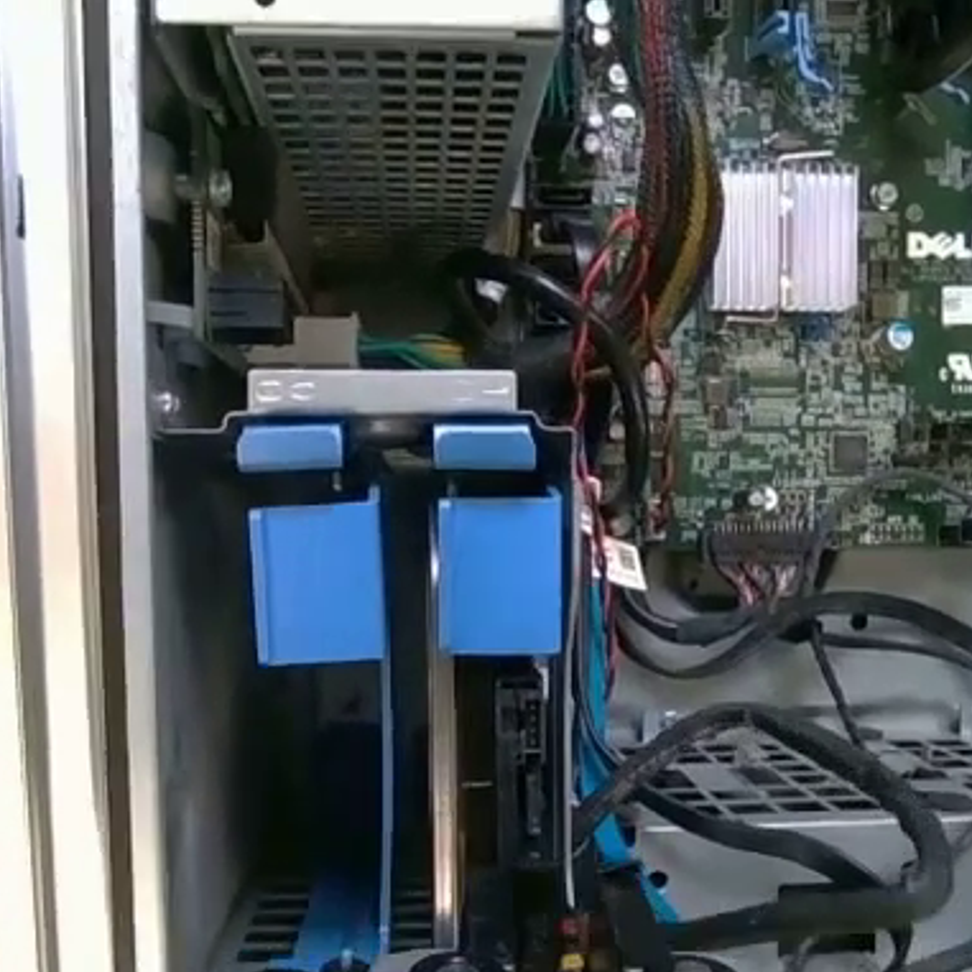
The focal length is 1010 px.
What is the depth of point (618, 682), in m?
0.321
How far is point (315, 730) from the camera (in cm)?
30.8
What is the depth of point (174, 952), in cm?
16.6
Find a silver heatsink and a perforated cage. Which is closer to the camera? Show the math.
Silver heatsink: at (787, 256), depth ≈ 29.5 cm
Perforated cage: at (401, 133), depth ≈ 19.4 cm
Depths: 19.4 < 29.5
Closer to the camera: perforated cage
